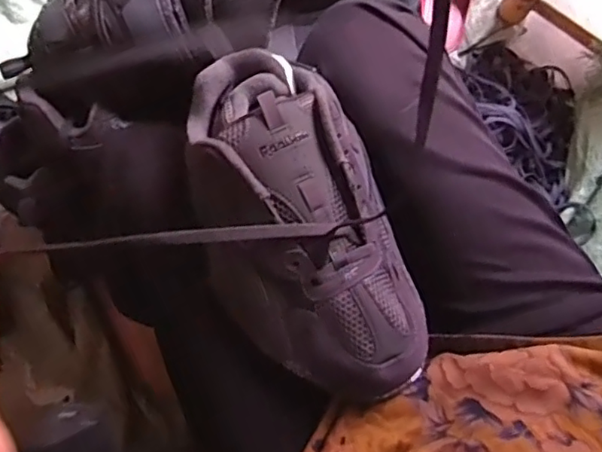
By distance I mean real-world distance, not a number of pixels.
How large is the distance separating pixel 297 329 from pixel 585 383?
0.606ft

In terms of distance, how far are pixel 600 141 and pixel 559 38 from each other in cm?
21.6

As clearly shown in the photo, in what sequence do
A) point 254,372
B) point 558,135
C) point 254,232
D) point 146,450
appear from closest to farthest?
point 254,232, point 254,372, point 146,450, point 558,135

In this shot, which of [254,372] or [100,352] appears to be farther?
[100,352]

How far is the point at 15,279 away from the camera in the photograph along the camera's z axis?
0.805 metres

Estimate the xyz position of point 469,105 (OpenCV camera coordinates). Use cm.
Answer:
(12.9, -9.2, 45.0)

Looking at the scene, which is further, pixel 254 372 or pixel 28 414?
pixel 28 414

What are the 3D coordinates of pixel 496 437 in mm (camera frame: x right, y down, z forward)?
(116, 126, 349)

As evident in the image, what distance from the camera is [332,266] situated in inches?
14.89

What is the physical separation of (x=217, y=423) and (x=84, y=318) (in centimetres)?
40.5

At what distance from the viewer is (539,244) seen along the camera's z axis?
426mm

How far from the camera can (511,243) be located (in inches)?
16.60

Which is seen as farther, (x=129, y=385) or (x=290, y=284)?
(x=129, y=385)

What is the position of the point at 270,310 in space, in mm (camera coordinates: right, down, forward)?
(-20, 56, 388)

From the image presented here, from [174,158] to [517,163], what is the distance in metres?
0.553

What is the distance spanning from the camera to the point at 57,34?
1.685 ft

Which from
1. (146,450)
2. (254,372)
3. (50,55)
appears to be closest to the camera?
(254,372)

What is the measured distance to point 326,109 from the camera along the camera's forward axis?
377mm

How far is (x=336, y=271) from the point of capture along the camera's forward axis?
1.242 feet

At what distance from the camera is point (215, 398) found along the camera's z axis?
0.444 metres

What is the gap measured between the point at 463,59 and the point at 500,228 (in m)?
0.553

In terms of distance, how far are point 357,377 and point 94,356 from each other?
1.711ft

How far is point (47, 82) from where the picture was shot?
0.520 m
